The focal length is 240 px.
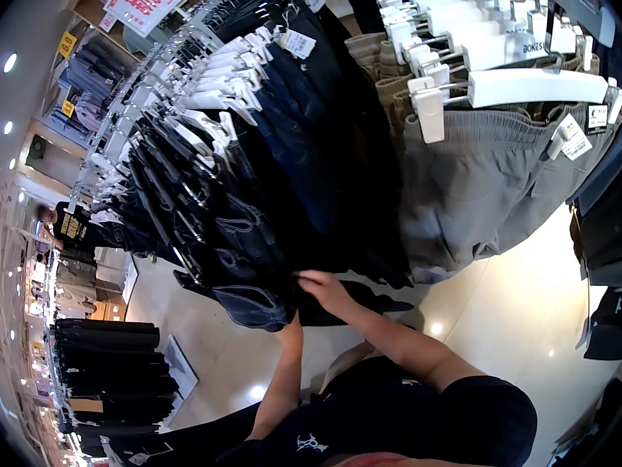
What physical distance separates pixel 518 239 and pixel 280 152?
52.0 cm

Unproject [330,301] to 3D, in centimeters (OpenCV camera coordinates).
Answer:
(3.4, 11.5, 39.6)

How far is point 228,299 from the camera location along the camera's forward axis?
21.6 centimetres

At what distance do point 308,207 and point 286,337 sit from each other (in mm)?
276

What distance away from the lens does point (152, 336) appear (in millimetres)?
1618

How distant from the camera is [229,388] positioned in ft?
5.289

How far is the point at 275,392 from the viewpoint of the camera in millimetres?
414

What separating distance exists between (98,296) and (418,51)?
3457 millimetres

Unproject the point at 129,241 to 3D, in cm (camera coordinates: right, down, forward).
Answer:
(-47.5, 2.9, 49.4)

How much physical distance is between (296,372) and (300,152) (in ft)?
1.425

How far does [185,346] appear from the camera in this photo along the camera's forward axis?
1758mm

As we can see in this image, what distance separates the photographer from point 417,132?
181 mm

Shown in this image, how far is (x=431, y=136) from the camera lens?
180 millimetres

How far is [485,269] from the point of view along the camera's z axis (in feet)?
3.357

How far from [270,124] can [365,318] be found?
0.331m

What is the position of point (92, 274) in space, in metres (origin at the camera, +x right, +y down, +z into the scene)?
(-2.350, 0.488, 1.735)

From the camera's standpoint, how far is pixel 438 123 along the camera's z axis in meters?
0.165

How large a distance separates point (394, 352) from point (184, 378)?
6.992 ft
